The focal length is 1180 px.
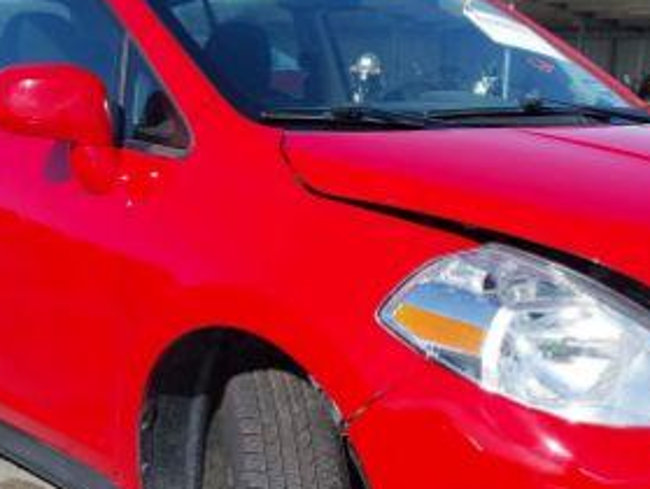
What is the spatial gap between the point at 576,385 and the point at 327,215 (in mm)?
612

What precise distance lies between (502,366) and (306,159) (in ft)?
2.14

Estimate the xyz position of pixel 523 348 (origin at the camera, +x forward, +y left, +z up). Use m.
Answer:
(1.94, -0.33, -0.17)

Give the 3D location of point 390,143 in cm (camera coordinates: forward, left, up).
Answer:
(242, -13, 21)

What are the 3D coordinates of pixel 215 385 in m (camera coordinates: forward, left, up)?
(2.70, 0.25, -0.32)

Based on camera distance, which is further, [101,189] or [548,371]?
[101,189]

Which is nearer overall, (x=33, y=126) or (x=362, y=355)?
(x=362, y=355)

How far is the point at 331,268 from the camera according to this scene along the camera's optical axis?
219 cm

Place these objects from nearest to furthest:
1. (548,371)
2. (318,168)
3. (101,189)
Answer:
(548,371) → (318,168) → (101,189)

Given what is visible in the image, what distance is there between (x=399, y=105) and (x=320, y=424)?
90cm

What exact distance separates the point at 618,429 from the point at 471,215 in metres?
0.47

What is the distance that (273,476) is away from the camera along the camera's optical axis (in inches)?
89.1

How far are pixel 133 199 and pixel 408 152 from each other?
691 millimetres

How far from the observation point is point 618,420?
1.88 metres

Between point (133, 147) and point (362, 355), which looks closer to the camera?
point (362, 355)

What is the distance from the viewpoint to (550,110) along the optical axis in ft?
9.95

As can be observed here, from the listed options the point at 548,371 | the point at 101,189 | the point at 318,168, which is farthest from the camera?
the point at 101,189

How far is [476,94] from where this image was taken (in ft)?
10.0

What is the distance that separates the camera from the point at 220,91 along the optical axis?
2639mm

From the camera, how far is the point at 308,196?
7.60ft

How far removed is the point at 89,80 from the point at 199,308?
1.97ft

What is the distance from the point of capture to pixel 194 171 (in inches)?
101

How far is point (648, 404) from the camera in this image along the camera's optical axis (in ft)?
6.21
